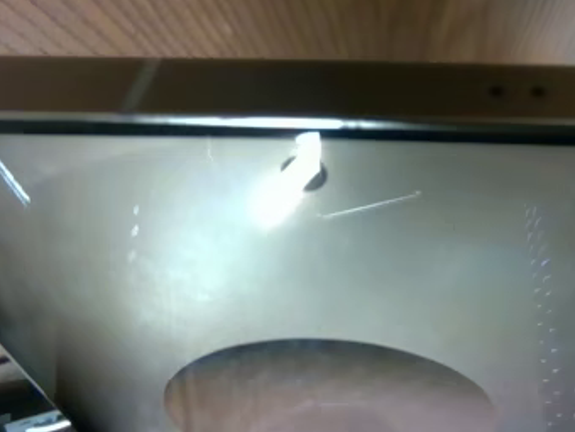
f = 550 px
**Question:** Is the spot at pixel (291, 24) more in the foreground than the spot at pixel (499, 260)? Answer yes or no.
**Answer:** no

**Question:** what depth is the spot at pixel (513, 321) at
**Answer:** 58 mm

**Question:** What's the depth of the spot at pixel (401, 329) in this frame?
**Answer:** 61 mm

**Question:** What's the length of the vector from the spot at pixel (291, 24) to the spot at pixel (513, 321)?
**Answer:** 155 mm

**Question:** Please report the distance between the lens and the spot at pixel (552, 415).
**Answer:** 67 mm

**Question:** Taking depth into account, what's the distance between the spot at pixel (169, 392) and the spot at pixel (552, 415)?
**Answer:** 51 mm

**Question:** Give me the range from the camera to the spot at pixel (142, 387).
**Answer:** 76 mm

